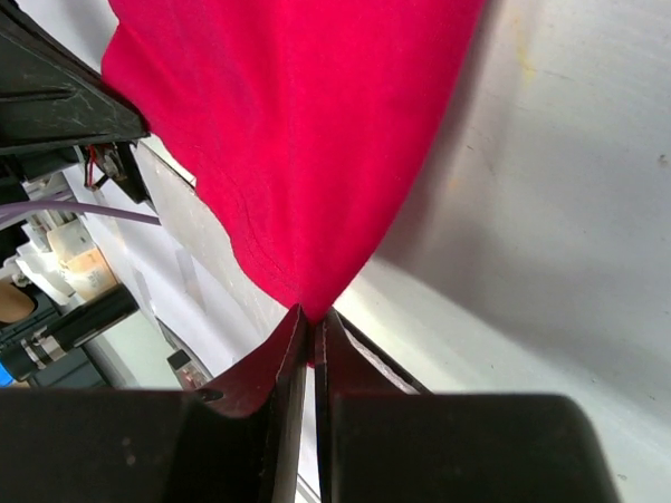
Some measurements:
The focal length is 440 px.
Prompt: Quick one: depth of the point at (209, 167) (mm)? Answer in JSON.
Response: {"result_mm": 208}

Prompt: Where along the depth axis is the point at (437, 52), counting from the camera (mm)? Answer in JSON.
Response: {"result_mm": 98}

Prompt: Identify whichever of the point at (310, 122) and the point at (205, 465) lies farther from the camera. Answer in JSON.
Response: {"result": "point at (310, 122)"}

